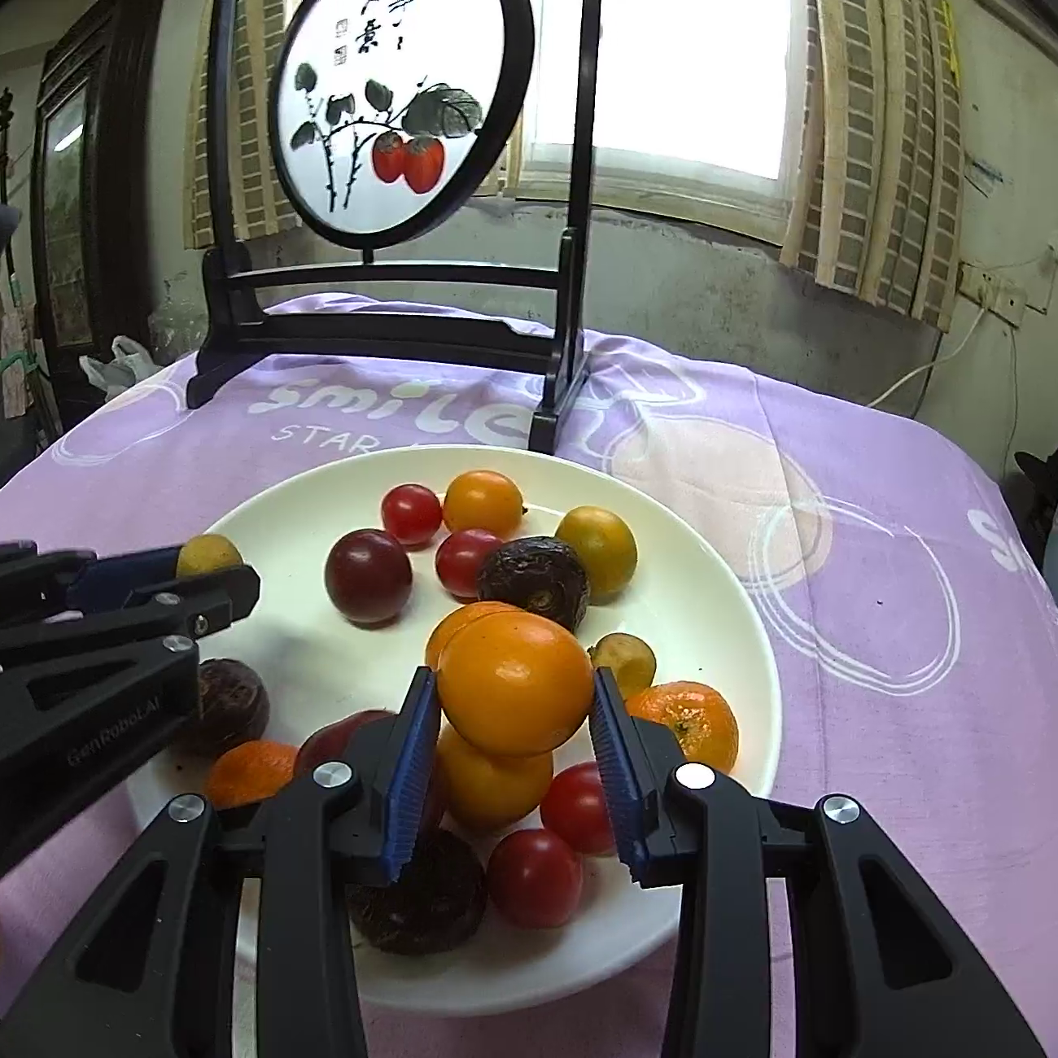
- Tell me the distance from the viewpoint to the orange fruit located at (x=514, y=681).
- That's 10.5cm.
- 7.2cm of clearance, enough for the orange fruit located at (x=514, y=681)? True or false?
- True
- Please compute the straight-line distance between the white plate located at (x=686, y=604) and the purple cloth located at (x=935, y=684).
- ~15.0cm
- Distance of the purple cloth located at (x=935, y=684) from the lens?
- Looks like 18.4cm.
